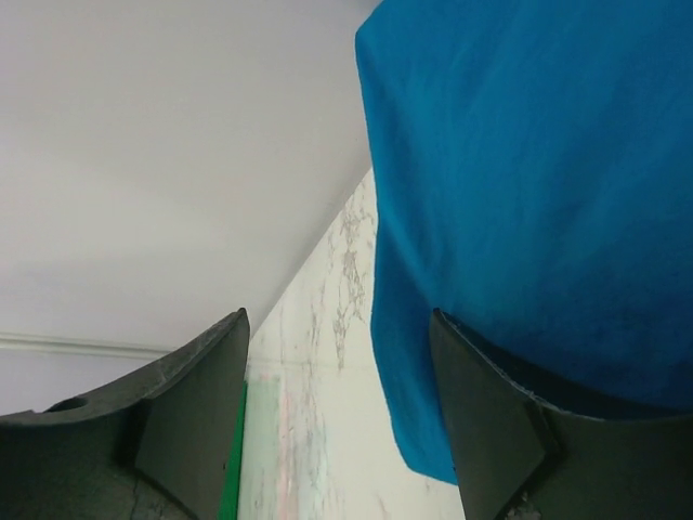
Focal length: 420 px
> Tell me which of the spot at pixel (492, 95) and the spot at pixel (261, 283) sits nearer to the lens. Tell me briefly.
The spot at pixel (492, 95) is nearer the lens.
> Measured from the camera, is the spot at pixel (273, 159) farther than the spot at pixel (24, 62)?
yes
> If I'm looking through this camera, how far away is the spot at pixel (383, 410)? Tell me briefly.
Maybe 0.230 m.
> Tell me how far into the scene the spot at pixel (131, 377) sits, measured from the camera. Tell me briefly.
Depth: 0.089 m.
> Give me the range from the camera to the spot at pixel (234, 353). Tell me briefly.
The camera is 0.124 m from the spot at pixel (234, 353).
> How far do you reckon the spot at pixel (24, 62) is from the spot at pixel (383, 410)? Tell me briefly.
I'd say 0.279 m.
